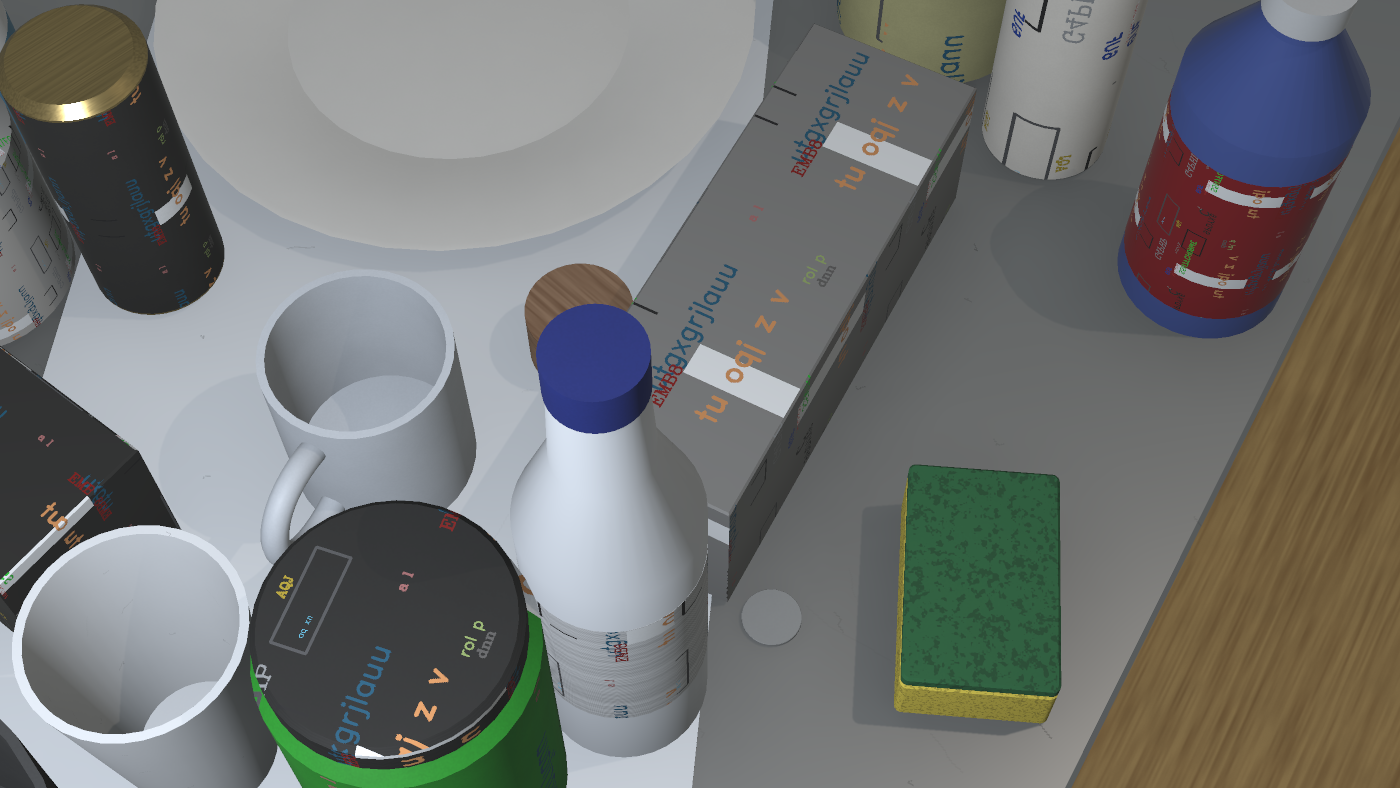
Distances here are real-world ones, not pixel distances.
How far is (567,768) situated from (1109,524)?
0.225 m

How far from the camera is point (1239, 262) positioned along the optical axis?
2.381ft

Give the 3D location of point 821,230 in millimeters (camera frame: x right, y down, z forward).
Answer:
(45, -60, 709)

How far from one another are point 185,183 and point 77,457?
12.3 centimetres

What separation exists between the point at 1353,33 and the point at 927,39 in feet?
0.658

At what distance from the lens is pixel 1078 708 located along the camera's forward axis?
69.6cm

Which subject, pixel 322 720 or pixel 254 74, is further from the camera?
pixel 254 74

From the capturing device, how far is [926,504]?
2.295 ft

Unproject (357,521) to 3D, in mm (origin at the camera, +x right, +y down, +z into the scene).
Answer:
(-102, 38, 571)

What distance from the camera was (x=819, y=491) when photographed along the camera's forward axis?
29.13 inches

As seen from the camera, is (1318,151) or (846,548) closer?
(1318,151)

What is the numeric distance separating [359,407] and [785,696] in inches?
7.98

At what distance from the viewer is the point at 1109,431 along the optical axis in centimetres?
75.3

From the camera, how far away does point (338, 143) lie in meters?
0.814

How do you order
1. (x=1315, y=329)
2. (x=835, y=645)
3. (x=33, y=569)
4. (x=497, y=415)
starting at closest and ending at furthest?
1. (x=33, y=569)
2. (x=835, y=645)
3. (x=497, y=415)
4. (x=1315, y=329)

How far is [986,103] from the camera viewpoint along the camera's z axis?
2.650 feet

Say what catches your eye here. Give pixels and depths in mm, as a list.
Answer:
- can (113, 156): 687 mm
- box (795, 272): 700 mm

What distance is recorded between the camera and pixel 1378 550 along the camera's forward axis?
1.507 meters
